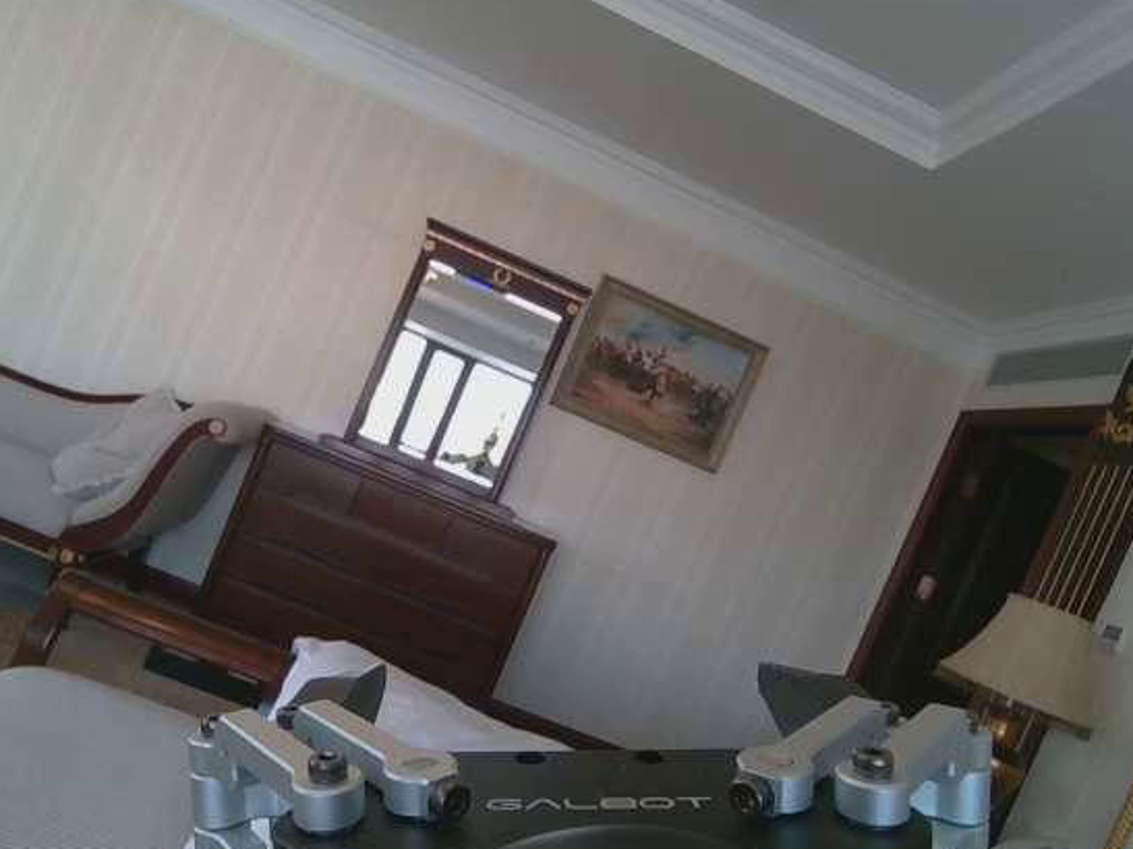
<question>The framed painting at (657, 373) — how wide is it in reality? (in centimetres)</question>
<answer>78.2 cm</answer>
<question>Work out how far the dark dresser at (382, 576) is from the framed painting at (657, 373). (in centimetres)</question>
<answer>146.2 cm</answer>
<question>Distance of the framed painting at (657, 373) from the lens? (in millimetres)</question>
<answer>3528 mm</answer>
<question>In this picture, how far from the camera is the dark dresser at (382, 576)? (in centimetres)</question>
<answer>301.7 cm</answer>
